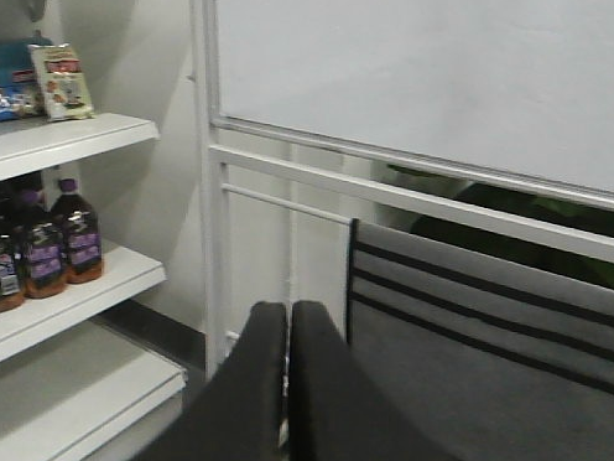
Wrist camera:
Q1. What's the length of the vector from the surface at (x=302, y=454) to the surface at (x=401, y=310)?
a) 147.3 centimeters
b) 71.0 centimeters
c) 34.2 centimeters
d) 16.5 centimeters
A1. b

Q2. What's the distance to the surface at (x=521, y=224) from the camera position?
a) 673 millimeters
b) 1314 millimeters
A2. a

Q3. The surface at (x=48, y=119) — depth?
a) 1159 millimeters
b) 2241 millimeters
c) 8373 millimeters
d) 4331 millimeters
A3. a

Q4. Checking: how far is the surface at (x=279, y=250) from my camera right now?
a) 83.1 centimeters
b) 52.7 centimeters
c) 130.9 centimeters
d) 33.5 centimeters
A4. c

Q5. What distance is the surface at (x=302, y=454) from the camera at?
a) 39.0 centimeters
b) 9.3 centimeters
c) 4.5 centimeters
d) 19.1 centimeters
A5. b

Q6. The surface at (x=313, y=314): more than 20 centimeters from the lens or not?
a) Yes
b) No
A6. b

